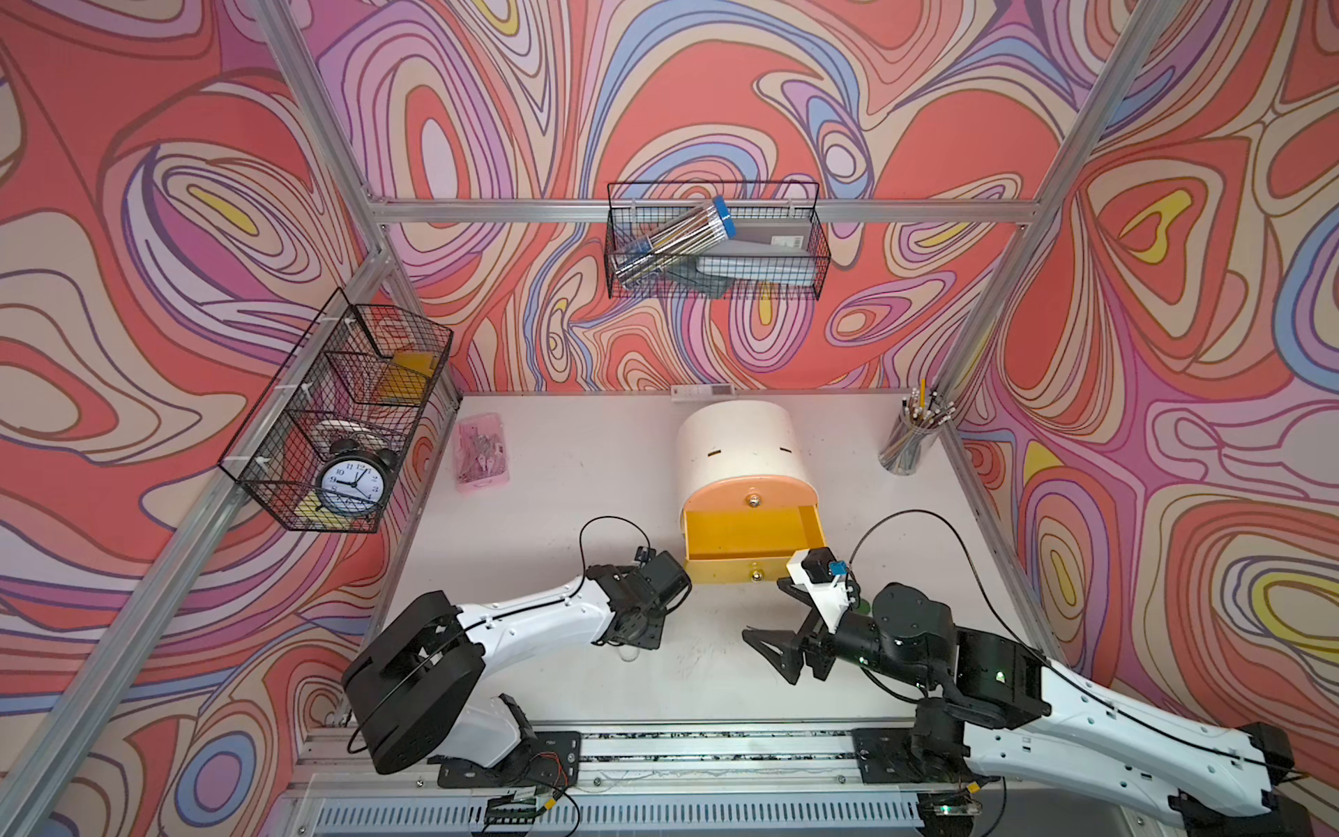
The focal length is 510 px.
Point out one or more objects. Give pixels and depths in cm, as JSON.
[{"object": "black alarm clock", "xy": [352, 483], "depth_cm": 68.8}, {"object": "clear cup of brushes", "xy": [911, 439], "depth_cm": 100.4}, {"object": "yellow object in basket", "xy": [406, 379], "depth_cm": 79.6}, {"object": "tube of pencils blue cap", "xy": [655, 251], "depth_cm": 81.1}, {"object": "white box in basket", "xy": [758, 251], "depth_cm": 90.1}, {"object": "pink plastic tray", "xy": [482, 464], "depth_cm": 107.3}]
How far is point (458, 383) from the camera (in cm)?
122.7
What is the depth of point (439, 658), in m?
0.481
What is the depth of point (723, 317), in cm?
111.1
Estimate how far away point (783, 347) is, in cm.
117.5
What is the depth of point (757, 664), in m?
0.836
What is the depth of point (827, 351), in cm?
118.1
